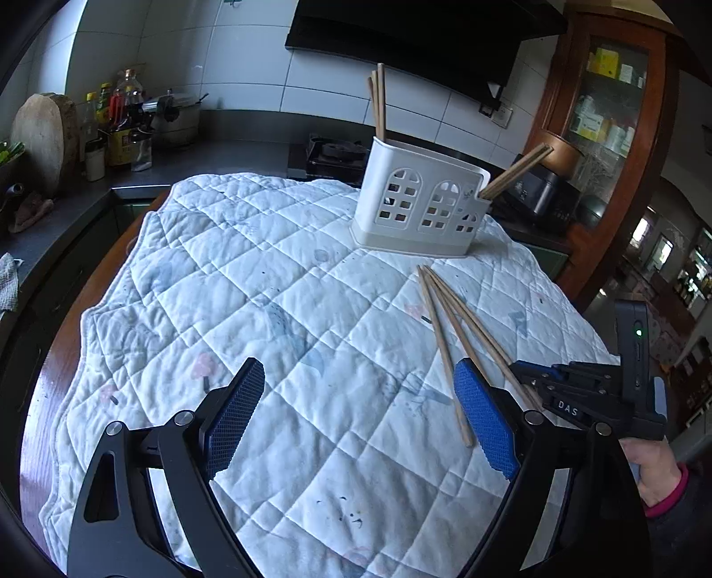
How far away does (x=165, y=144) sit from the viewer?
0.620 m

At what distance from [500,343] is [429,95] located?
1.054 m

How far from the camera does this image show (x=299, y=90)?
80.5 centimetres

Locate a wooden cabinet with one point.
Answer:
(613,124)

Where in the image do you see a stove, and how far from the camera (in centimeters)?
(334, 150), 71.9 centimeters

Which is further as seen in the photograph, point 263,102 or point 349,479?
point 263,102

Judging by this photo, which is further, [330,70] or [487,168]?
[487,168]

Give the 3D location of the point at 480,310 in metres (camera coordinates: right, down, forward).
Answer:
(0.154, 0.029, 0.326)

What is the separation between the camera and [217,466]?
0.062 meters

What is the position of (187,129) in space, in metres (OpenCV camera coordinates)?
(-0.556, -0.511, 0.647)

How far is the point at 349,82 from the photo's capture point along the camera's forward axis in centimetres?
81.9

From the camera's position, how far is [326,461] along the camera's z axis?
0.151 m

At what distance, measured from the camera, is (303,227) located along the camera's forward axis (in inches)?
14.96

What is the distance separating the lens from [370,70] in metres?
0.795

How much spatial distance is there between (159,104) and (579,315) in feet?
3.634

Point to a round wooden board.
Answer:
(40, 138)

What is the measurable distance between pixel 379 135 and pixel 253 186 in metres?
0.263

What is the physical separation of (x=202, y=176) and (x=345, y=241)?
343 millimetres

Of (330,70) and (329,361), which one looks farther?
(330,70)

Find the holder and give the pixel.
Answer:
(423, 200)

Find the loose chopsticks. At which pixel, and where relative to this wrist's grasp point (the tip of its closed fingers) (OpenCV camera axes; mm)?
(453, 320), offset (104, 2, 158)

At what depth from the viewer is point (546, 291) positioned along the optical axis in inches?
16.48

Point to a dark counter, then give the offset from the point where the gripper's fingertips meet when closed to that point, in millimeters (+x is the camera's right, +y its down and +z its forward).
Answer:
(187, 164), offset (-454, -360, 436)
